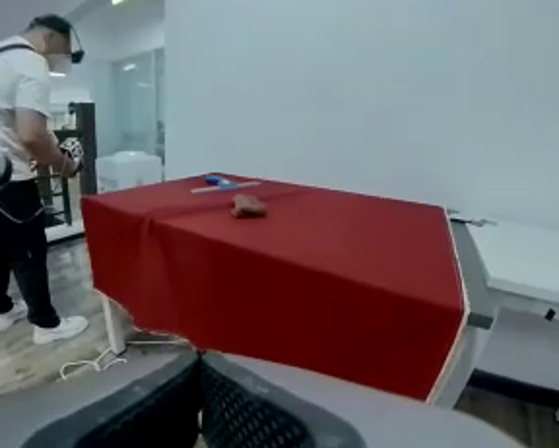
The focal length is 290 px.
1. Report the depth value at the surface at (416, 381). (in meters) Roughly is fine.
roughly 0.51 m
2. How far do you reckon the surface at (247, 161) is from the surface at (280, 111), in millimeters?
roughly 322 mm
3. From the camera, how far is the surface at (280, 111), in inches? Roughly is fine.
roughly 54 in
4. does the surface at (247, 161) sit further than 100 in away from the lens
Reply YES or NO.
NO
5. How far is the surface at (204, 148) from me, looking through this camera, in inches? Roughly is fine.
roughly 65 in
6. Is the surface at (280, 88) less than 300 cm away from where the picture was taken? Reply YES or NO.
YES
